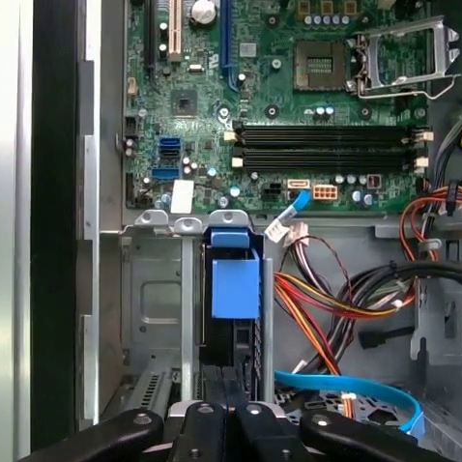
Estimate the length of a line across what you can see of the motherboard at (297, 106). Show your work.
Actual span ≈ 24.3 cm
Opposite edges: (126, 106), (427, 106)
Span in pixels = 427 - 126 = 301 px
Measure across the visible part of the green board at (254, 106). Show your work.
Actual span ≈ 24.1 cm
Opposite edges: (127, 106), (425, 106)
Span in pixels = 425 - 127 = 298 px
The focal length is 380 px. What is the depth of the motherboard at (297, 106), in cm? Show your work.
Depth = focal length × actual span / span in pixels = 380 × 24.3 / 301 = 30.7 cm
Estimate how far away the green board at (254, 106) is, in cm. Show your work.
Depth = focal length × actual span / span in pixels = 380 × 24.1 / 298 = 30.7 cm
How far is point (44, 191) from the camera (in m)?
0.156
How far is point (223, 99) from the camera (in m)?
0.310
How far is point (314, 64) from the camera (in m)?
0.307
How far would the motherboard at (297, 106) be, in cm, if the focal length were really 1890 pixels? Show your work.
Depth = focal length × actual span / span in pixels = 1890 × 24.3 / 301 = 152.6 cm
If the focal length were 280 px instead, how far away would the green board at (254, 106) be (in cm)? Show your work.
Depth = focal length × actual span / span in pixels = 280 × 24.1 / 298 = 22.6 cm
